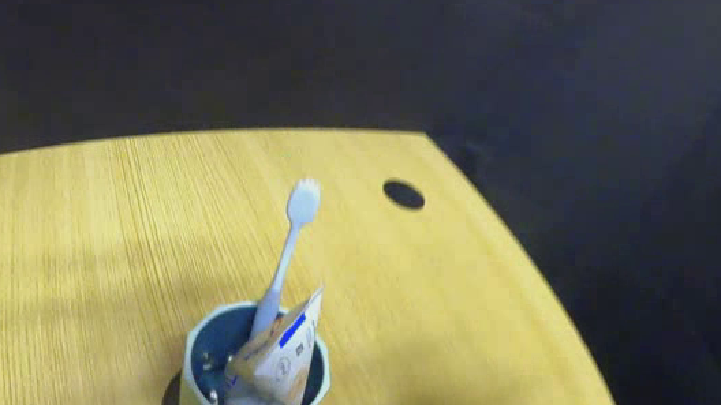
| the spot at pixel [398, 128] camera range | 65.5 centimetres. |
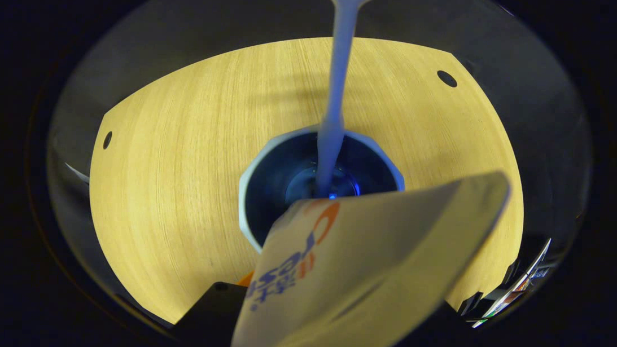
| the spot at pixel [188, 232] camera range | 17.6 centimetres. |
